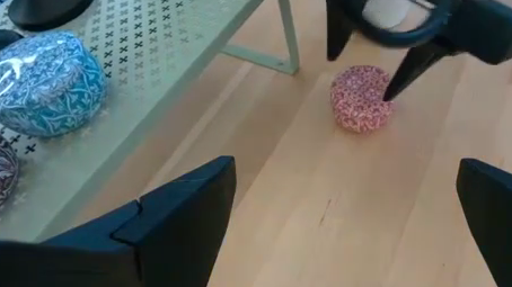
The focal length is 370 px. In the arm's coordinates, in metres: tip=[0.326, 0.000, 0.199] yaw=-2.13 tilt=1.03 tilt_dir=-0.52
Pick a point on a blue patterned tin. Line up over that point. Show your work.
Blue patterned tin: at (38, 83)
Where the gripper would land: below the picture
Error right in the picture ≈ -0.163 m
Error up in the picture ≈ 0.081 m
Picture right, in the arm's axes = (cos(yaw), sin(yaw)) = (cos(-2.13), sin(-2.13)) = (-0.531, -0.848)
Picture up, in the arm's axes = (-sin(yaw), cos(yaw)) = (0.848, -0.531)
Move = error right · picture right + error up · picture up = -0.163 · (-0.531, -0.848) + 0.081 · (0.848, -0.531) = (0.155, 0.095) m
Target = tip + move = (0.326, 0.000) + (0.155, 0.095) = (0.481, 0.095) m
Distance to move = √(0.155² + 0.095²) = 0.182 m
Lined up to begin with (within 0.02 m)? 0.182 ≥ 0.02, so no
